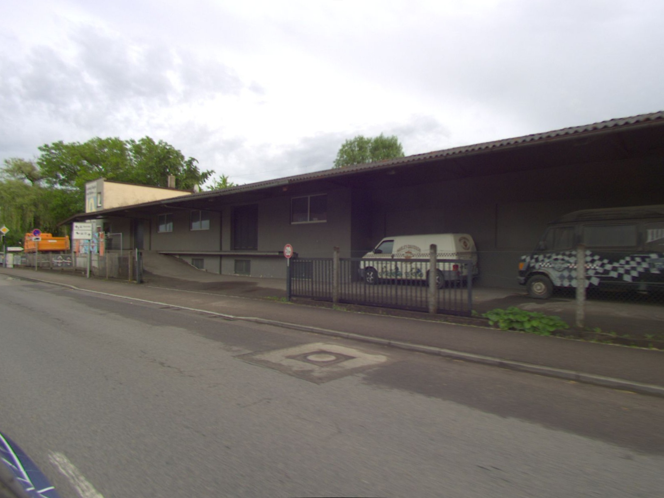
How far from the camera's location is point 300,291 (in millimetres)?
15268

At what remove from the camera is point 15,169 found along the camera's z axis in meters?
51.1

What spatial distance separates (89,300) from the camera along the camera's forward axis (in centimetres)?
1603

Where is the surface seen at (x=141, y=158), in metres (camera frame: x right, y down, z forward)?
(-22.35, -10.32, 49.10)

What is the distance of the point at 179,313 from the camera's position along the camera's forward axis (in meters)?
12.1

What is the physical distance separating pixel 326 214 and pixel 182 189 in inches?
1329

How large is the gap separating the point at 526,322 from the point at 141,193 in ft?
135

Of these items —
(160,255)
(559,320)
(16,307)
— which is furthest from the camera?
(160,255)

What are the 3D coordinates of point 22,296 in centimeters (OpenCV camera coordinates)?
(-1279, 192, 1740)

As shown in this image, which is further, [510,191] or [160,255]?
[160,255]

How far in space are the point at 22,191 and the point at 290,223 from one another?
4309 cm

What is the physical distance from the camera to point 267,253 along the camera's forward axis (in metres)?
21.7

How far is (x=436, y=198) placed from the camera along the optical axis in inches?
650

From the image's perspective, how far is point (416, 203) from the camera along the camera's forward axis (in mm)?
17144

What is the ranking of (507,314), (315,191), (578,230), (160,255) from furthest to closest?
(160,255) > (315,191) > (578,230) > (507,314)

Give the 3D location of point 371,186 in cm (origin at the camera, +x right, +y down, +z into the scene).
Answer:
(179, -273, 1872)

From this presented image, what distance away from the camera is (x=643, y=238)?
987 centimetres

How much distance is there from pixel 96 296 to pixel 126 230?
1923 centimetres

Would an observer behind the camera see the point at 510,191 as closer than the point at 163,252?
Yes

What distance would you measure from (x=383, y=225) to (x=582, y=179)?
7.90 meters

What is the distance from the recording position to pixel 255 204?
73.9ft

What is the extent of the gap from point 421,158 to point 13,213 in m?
50.2

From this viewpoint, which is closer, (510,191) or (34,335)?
(34,335)
